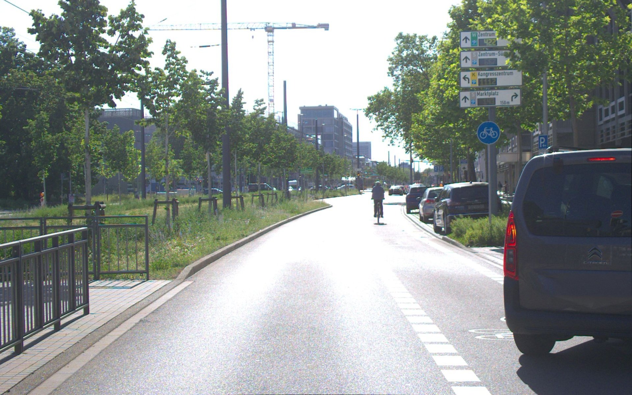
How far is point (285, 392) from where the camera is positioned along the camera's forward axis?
809 centimetres

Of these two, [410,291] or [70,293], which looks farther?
[410,291]

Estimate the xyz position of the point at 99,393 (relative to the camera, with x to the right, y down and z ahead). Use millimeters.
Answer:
(-1546, 1432, 8131)

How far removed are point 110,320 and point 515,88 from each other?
22.3 m

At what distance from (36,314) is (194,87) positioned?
20640 mm

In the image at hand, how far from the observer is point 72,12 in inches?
791

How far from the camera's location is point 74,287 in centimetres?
1150

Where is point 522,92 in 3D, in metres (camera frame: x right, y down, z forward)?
(5.96, -2.87, 32.14)

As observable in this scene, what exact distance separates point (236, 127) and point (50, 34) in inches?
1042

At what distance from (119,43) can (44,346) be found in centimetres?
1105

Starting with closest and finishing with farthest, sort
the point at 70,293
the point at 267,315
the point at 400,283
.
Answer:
the point at 70,293 → the point at 267,315 → the point at 400,283

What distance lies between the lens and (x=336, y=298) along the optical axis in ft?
47.6

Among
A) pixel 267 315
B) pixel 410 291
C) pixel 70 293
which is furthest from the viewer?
pixel 410 291

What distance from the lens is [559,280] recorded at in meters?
8.96

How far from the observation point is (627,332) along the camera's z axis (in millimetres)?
8515

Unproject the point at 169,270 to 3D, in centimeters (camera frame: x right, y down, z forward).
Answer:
(-230, 121, 1788)

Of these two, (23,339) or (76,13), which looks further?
(76,13)

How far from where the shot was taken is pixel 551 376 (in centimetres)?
883

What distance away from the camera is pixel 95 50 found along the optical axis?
2002cm

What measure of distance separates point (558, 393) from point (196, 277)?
987 centimetres

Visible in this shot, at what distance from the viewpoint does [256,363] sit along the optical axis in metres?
9.16

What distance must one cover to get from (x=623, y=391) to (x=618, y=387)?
0.15 metres

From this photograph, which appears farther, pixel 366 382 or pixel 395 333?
pixel 395 333
